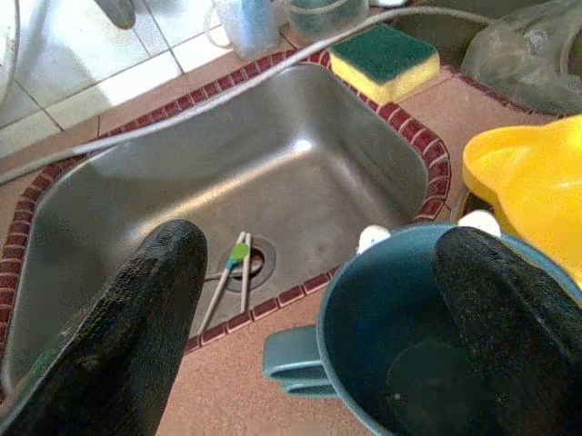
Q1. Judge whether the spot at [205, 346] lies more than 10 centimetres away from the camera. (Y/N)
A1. Y

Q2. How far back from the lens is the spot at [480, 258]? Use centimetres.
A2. 7.9 centimetres, roughly.

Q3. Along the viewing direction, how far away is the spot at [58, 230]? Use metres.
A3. Close to 0.428 metres.

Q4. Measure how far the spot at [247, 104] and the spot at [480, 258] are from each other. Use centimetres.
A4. About 43.2 centimetres.

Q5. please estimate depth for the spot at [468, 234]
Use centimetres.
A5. Close to 8.9 centimetres.

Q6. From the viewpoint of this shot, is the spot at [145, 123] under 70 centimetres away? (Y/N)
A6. Y

